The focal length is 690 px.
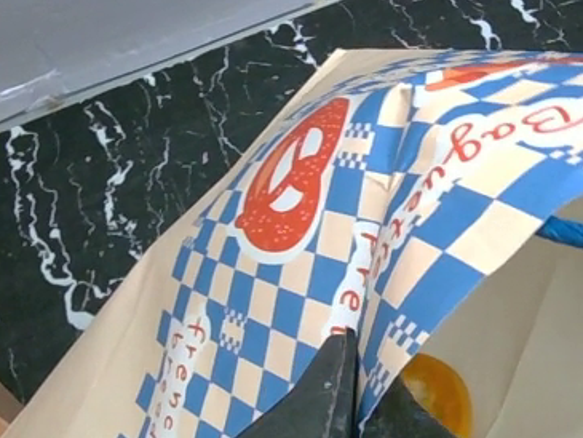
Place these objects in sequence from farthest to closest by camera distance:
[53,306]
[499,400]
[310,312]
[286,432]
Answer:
[53,306] > [499,400] > [310,312] > [286,432]

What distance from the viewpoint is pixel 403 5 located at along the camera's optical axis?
527 millimetres

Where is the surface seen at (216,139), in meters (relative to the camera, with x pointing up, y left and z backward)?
(0.055, 0.051, -0.503)

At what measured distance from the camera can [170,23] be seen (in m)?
0.540

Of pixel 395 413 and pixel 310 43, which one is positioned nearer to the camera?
pixel 395 413

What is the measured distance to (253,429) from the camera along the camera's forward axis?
93mm

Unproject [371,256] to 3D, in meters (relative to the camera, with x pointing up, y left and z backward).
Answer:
(-0.008, -0.017, -0.140)

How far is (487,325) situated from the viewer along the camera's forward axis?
34.8 centimetres

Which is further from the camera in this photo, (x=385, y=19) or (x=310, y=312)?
(x=385, y=19)

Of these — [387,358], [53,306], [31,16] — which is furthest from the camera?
[31,16]

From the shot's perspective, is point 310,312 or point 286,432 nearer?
point 286,432

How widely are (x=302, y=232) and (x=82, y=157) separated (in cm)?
39.1

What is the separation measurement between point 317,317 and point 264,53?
1.342 feet

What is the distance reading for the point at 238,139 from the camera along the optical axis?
499 mm

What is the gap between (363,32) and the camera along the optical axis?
52.2 cm

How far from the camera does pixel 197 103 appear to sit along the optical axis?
52.0 centimetres

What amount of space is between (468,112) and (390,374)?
56mm

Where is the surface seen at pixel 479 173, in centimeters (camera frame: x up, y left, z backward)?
(0.8, -3.4, -12.1)

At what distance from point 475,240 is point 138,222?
15.47 inches

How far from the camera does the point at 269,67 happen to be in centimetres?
52.3

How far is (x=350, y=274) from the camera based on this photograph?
144 mm

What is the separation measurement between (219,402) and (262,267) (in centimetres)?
3.4

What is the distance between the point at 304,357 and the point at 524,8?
17.23 inches
